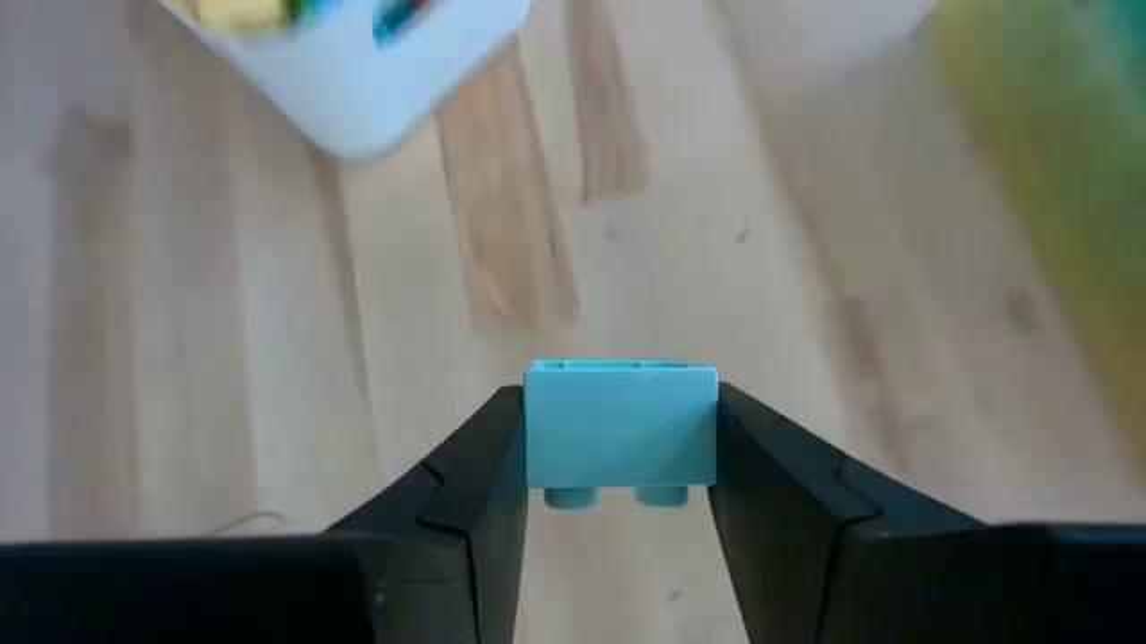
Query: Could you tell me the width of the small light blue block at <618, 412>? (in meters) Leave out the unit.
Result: 0.020
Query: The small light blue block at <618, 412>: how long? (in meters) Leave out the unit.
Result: 0.030
